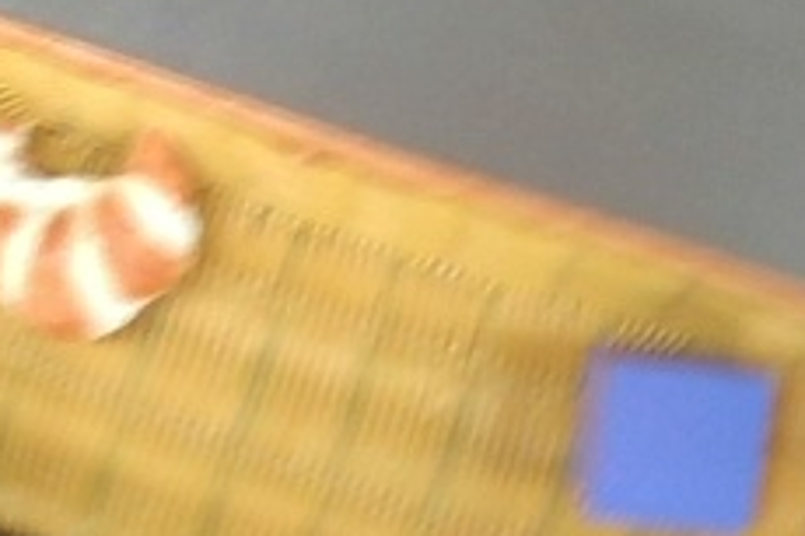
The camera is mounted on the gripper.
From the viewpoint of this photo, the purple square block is 0.51 meters away.
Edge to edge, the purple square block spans 0.07 meters.
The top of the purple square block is 0.07 meters above the table.
